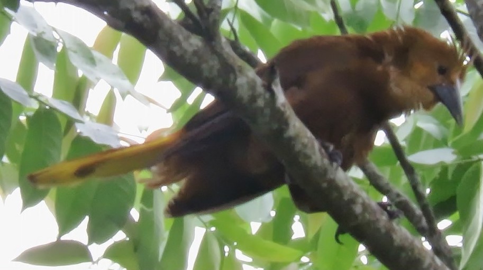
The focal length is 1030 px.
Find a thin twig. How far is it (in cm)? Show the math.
Pixel: (395, 197)
Endpoints: (363, 164), (427, 233)
Apparent size = √((427 - 363)² + (233 - 164)²) = 94 px
Physical size ≈ 9.1 cm
Distance = focal length · physical size / apparent size = 1030 · 9.1 / 94 = 99.7 cm
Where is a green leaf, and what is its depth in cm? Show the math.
Pixel: (38, 152)
Endpoints: (26, 207), (48, 109)
Apparent size = √((48 - 26)² + (207 - 109)²) = 100 px
Physical size ≈ 8.2 cm
Distance = focal length · physical size / apparent size = 1030 · 8.2 / 100 = 84.5 cm
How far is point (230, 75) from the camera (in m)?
0.741
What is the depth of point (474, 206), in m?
0.864
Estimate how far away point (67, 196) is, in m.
0.872
